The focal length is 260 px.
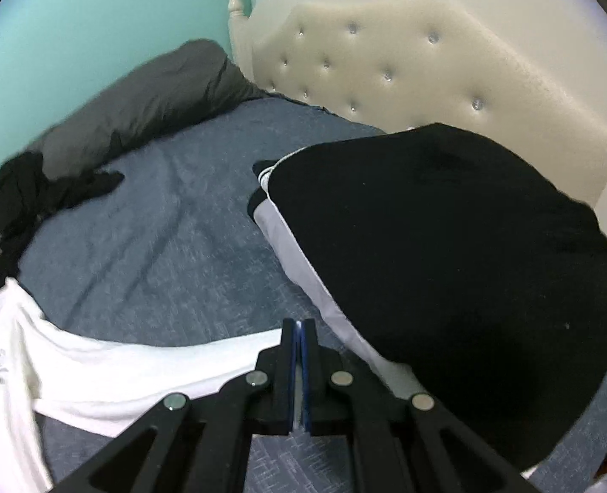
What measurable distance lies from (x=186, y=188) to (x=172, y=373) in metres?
0.375

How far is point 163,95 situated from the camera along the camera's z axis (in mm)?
596

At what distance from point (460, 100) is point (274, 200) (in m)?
0.370

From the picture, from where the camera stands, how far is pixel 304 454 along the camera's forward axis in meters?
0.157

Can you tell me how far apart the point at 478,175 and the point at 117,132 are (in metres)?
0.837

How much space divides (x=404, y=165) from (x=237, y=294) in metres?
0.213

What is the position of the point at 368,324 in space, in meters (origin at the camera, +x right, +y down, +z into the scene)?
(0.038, 0.046, 0.146)

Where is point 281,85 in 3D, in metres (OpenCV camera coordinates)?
(-0.068, -0.531, 0.742)

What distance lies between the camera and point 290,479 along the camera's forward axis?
0.464ft

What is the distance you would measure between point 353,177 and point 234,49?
102.0 cm

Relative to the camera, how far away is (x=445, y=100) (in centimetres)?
36.1

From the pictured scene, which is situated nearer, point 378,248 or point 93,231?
point 378,248

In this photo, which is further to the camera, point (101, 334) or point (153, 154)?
point (153, 154)

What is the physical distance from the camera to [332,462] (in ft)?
0.492

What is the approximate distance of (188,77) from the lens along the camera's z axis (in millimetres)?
612

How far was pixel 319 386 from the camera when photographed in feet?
0.242

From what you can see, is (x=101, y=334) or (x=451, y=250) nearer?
(x=451, y=250)

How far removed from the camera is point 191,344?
239mm

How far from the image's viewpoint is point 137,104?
1.881ft

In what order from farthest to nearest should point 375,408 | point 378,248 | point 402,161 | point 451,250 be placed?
1. point 402,161
2. point 378,248
3. point 451,250
4. point 375,408

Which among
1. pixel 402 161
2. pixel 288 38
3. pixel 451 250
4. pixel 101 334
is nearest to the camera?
pixel 451 250

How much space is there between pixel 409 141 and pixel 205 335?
0.277 m

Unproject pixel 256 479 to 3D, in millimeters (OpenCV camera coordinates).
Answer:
(-36, 181, 142)
